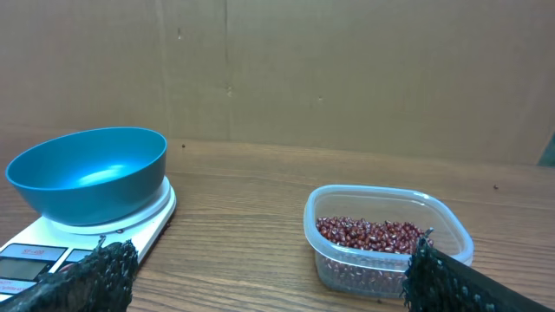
Operator: Tell me how far the end effector's fingertips are from the blue bowl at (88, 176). In cm, please.
Robot: Distance from the claw tips to the blue bowl is estimated at 40.0 centimeters.
Operator: Looking at the image, is the white scale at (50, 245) situated on the gripper's left or right?
Robot: To bring the tool in line with the white scale, nudge it left.
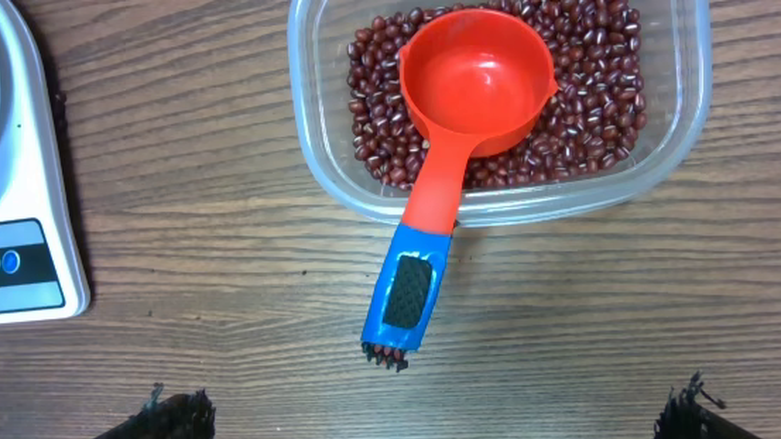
Operator: Tell me how far the end effector's fingertips are from the scale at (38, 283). In cm, please.
Robot: Distance from the claw tips to the scale is estimated at 30.2 centimeters.
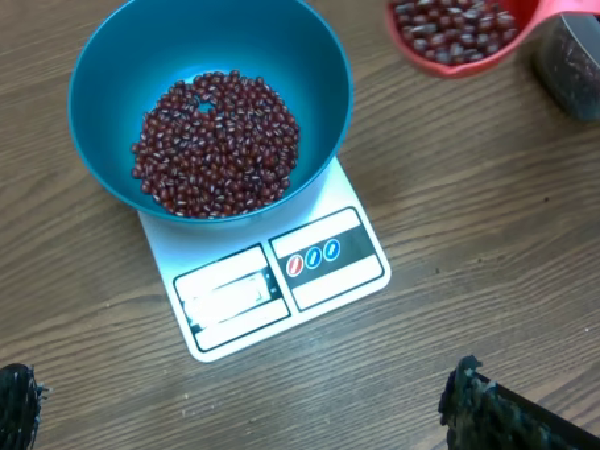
Operator: Tell me how far the end effector's fingertips are from the white scale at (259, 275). In cm, please.
Robot: Distance from the claw tips to the white scale is estimated at 20.7 centimeters.
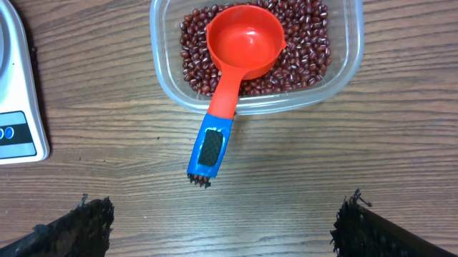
Operator: Tell me how far the end effector's fingertips are from the scale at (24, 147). In cm, please.
Robot: Distance from the claw tips to the scale is estimated at 30.2 centimeters.
